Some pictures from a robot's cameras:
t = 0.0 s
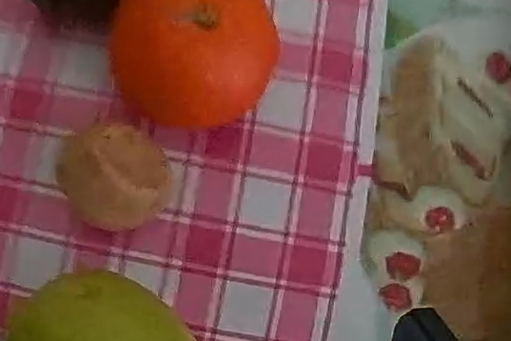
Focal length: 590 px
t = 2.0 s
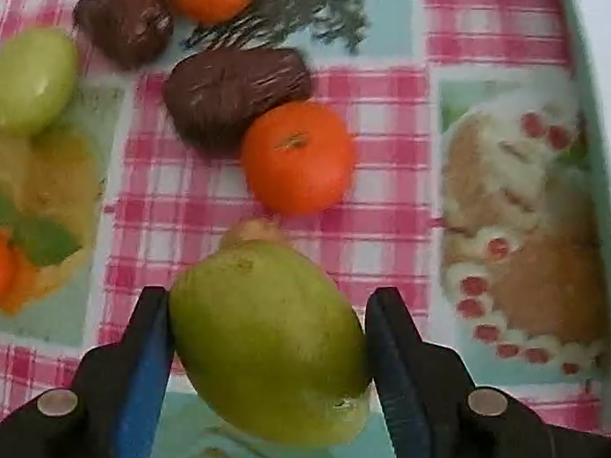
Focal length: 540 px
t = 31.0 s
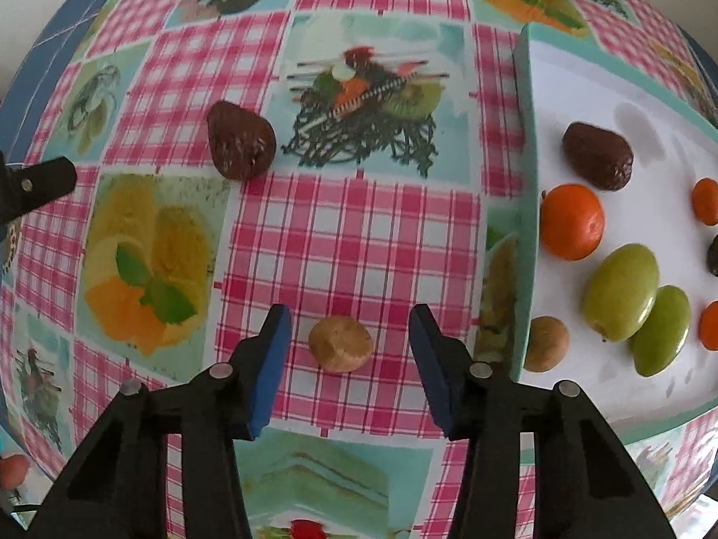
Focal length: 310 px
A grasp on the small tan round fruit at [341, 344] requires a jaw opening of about 2.7 cm.
